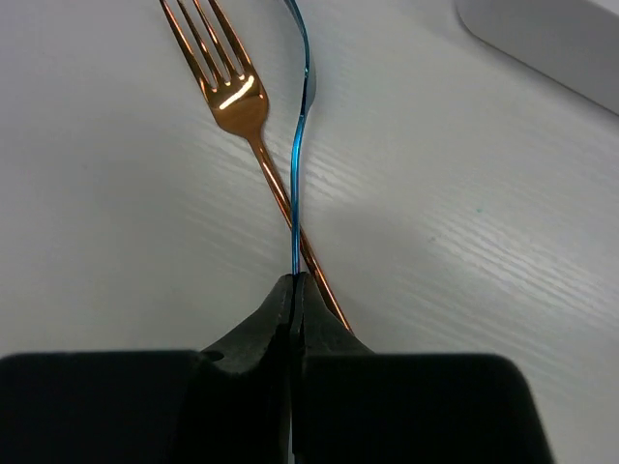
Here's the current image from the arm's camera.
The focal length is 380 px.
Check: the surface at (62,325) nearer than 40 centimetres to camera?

Yes

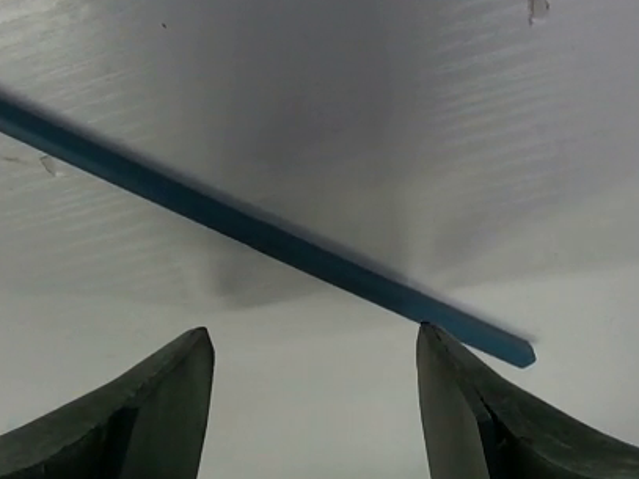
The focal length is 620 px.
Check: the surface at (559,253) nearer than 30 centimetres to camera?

Yes

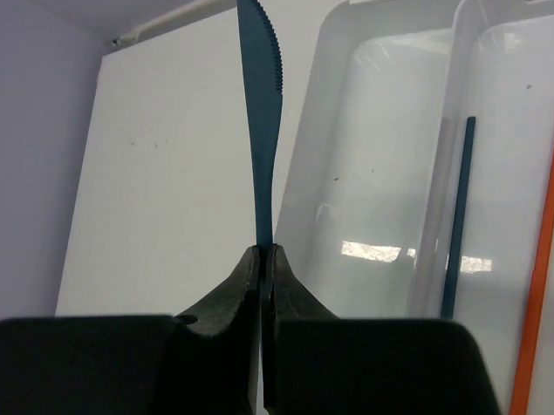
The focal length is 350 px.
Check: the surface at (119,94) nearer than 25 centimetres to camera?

No

